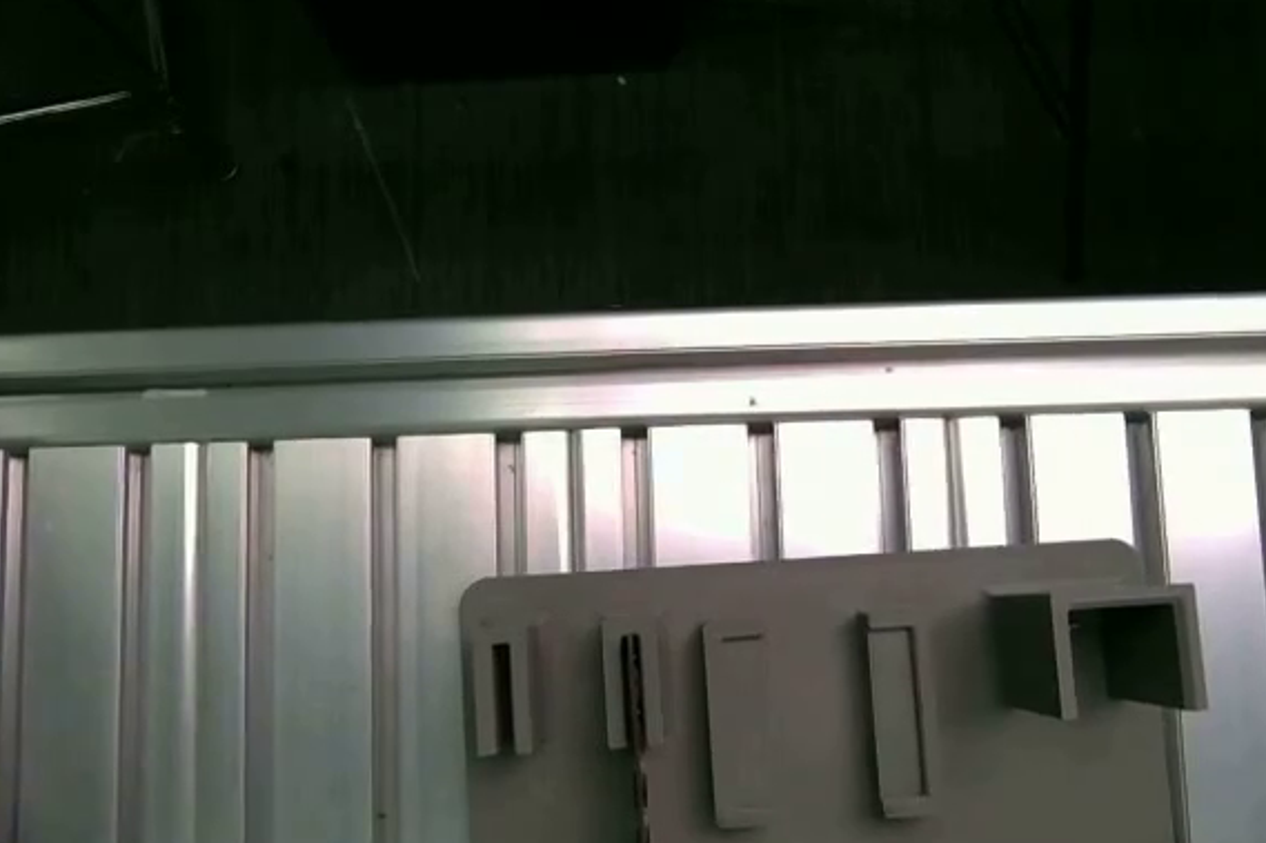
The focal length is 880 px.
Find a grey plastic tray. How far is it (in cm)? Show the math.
Location: (922, 735)
Opposite edges: (472, 833), (1172, 796)
Span in the image = sqrt((1172 - 472)^2 + (833 - 796)^2) = 701 px
Actual span ≈ 21.0 cm
Depth = focal length * actual span / span in the image = 880 * 21.0 / 701 = 26.4 cm
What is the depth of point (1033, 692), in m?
0.243
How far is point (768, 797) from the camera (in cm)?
25.4
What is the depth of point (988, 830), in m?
0.260
